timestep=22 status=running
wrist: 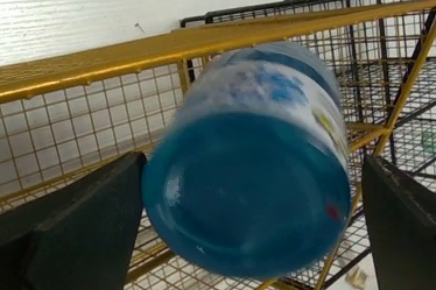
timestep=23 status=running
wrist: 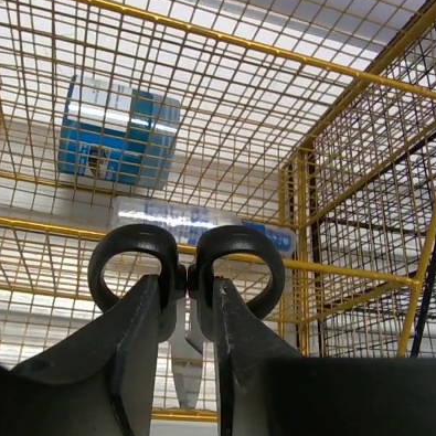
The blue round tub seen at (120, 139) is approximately 0.074 meters in width.
